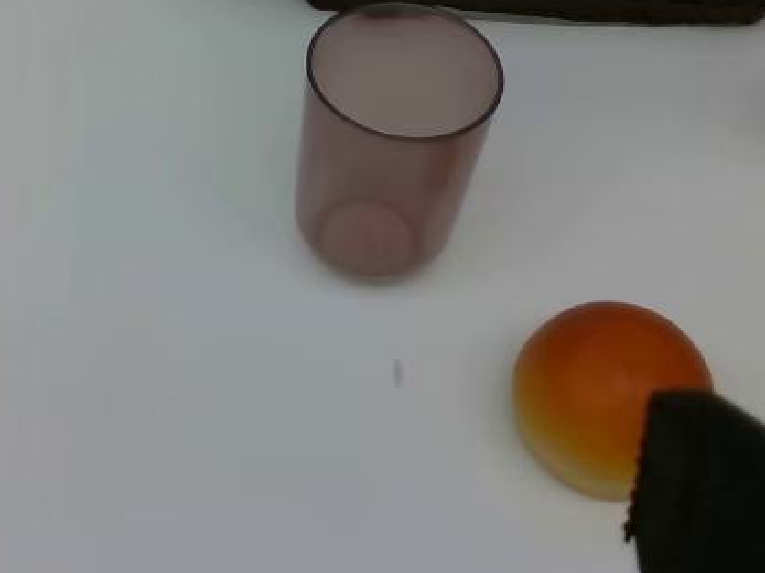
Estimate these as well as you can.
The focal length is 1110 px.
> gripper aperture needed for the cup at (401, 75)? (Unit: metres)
I'd estimate 0.064 metres.
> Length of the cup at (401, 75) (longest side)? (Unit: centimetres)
Around 10.7 centimetres long.
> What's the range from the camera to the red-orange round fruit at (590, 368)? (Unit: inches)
15.3 inches from the camera.
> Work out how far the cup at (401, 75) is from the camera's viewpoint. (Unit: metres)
0.435 metres.
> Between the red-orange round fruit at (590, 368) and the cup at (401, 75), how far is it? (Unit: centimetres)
My estimate is 12.9 centimetres.
